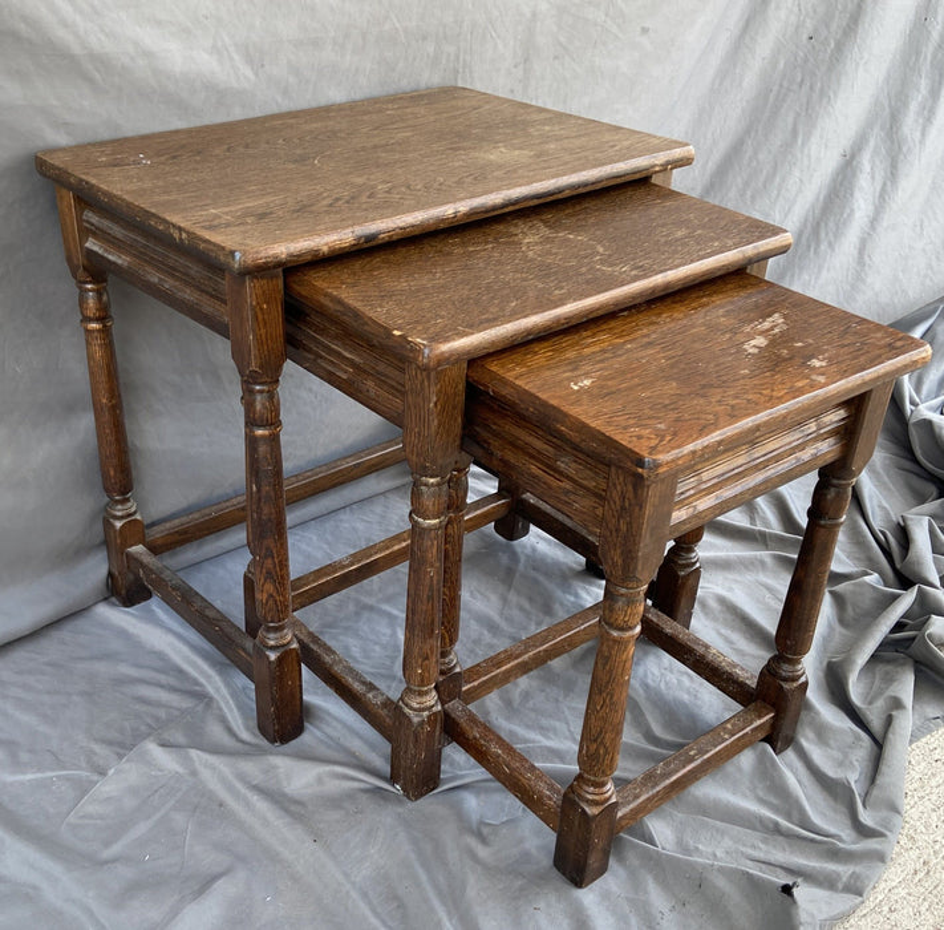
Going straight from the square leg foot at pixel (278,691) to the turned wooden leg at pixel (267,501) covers twenty centimetres.
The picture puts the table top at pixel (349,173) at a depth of one hundred fifty-three centimetres.
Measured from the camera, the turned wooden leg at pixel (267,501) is one hundred fifty centimetres away.
